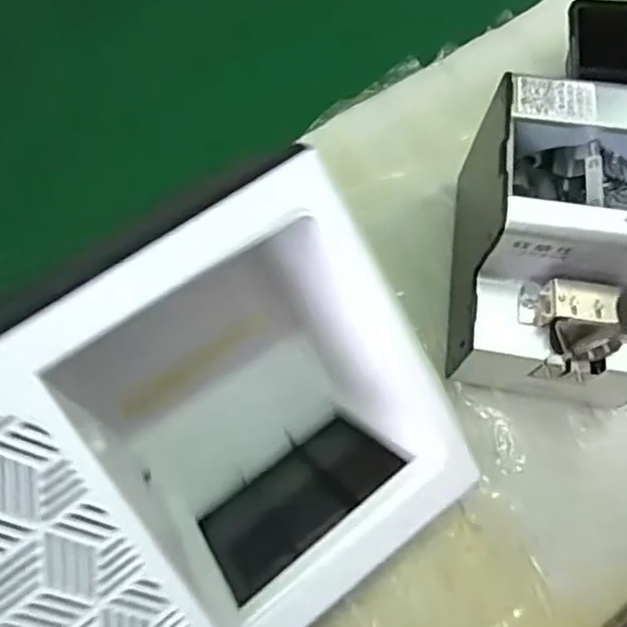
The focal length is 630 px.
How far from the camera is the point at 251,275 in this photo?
463mm

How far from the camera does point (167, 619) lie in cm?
29.5

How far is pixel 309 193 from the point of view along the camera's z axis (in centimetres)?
29.0

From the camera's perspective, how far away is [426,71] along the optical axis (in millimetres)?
593

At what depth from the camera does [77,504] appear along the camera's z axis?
0.271m

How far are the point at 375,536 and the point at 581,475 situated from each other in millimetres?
201

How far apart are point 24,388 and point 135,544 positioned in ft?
0.284

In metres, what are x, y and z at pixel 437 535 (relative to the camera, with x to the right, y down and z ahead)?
(0.082, 0.148, 0.448)

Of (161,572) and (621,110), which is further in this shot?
(621,110)

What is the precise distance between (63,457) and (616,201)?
1.321 feet

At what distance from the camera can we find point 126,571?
0.283 m

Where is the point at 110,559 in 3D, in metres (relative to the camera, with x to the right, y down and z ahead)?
(-0.089, 0.107, 0.279)

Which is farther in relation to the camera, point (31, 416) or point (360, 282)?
point (360, 282)

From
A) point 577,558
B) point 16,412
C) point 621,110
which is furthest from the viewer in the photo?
point 577,558

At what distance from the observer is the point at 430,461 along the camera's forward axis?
0.349 metres

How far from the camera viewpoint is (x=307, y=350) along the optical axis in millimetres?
471

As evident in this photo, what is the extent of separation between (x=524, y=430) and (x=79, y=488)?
32.6cm

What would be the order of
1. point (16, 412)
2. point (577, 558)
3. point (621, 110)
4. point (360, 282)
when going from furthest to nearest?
1. point (577, 558)
2. point (621, 110)
3. point (360, 282)
4. point (16, 412)

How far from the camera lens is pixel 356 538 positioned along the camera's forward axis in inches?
13.36

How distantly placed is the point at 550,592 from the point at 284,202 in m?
0.326

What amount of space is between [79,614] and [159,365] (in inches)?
6.99

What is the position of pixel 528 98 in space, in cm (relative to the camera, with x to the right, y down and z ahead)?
(13.9, -14.1, 41.1)

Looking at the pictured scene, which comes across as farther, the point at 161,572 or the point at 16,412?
the point at 161,572
